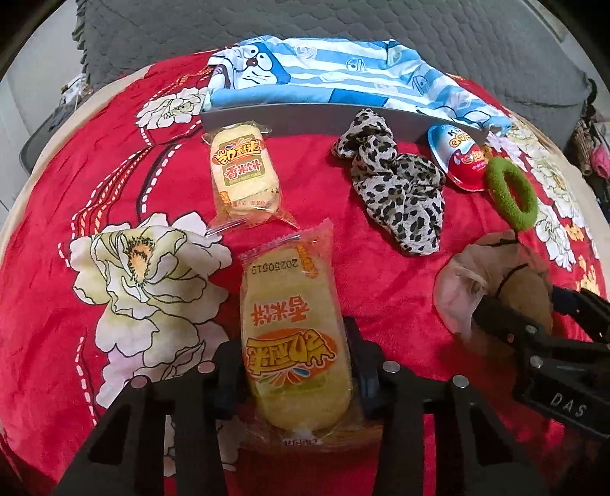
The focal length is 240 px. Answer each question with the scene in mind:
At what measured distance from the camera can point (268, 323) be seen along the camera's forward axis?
8.7 cm

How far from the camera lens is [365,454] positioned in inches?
3.23

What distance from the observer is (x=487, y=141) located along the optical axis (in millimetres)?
195

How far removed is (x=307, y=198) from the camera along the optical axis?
0.151 m

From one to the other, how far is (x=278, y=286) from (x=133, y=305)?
0.316 ft

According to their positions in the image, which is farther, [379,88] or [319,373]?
[379,88]

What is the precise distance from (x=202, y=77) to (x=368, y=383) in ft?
1.197

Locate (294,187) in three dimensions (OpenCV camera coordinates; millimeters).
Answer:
(-5, -50, 155)

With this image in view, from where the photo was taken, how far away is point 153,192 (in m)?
0.142

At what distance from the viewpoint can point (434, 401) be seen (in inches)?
2.41

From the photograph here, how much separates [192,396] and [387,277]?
10.8 cm

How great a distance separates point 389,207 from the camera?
0.124 m

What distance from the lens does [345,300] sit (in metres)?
0.117

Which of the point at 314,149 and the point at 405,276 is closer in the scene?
the point at 405,276

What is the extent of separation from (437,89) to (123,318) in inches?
16.63

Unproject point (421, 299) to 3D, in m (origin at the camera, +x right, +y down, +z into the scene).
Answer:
(0.066, 0.021, 0.119)

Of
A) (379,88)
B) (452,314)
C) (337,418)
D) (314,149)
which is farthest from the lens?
(379,88)
